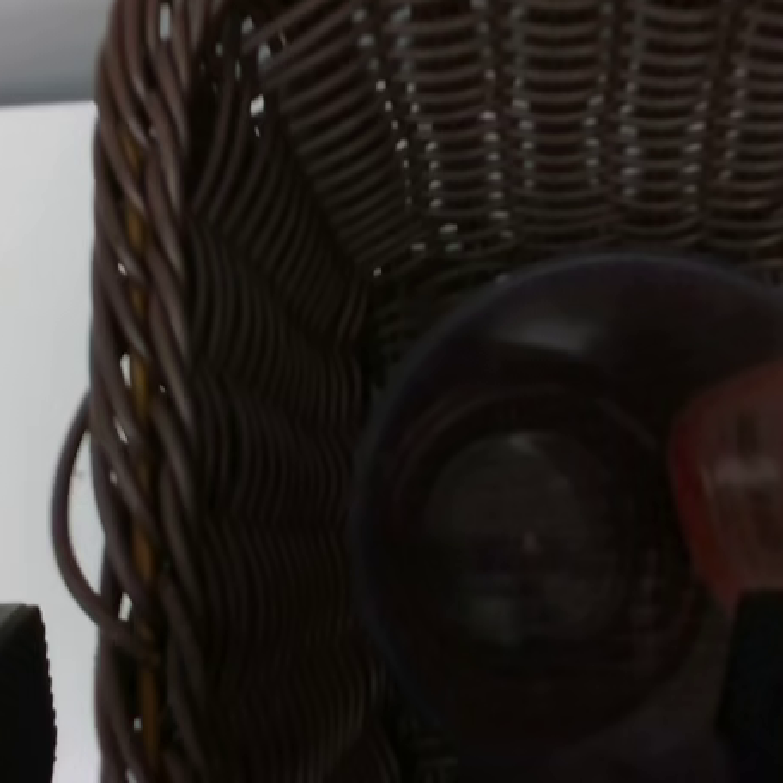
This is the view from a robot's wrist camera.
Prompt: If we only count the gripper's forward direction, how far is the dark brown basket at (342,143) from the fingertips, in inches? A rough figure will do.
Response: Close to 4 inches.

